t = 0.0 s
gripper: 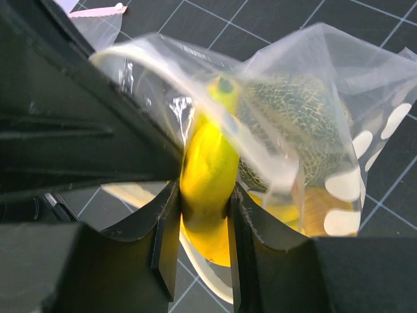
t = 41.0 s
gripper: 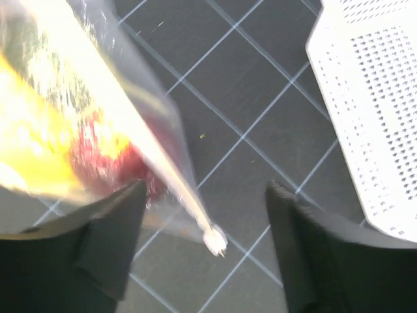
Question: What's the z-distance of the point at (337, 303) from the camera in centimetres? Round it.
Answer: Roughly 7 cm

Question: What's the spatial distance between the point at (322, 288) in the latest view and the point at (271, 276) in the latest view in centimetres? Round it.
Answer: Roughly 27 cm

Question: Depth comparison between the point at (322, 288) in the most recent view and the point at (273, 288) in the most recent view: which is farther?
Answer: The point at (273, 288) in the most recent view

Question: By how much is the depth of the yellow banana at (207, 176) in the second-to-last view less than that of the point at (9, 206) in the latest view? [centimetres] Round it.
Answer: 18 cm

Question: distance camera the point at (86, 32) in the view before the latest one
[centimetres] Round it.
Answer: Roughly 49 cm

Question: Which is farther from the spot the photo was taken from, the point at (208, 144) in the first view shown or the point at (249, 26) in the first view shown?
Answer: The point at (249, 26) in the first view shown

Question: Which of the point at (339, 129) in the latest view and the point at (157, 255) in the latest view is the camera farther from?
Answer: The point at (339, 129) in the latest view

